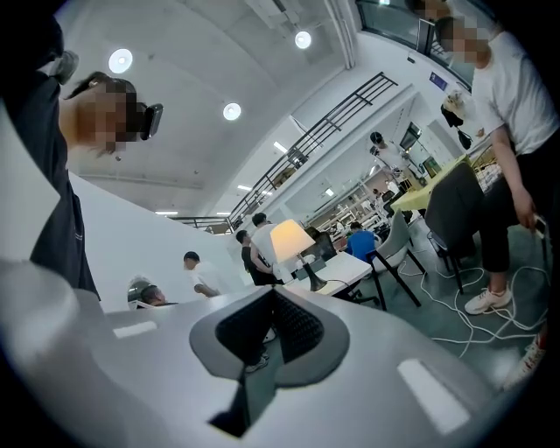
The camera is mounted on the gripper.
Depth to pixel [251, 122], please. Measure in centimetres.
About 373.5 centimetres.

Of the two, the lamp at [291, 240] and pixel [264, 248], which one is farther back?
Pixel [264, 248] lies farther out.

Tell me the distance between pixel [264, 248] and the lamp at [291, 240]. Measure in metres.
About 1.050 metres apart.

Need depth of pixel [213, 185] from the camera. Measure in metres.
Looks like 5.313 metres.

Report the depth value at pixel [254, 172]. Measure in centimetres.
Depth: 540.8 centimetres.

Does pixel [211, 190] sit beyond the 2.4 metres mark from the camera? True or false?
true

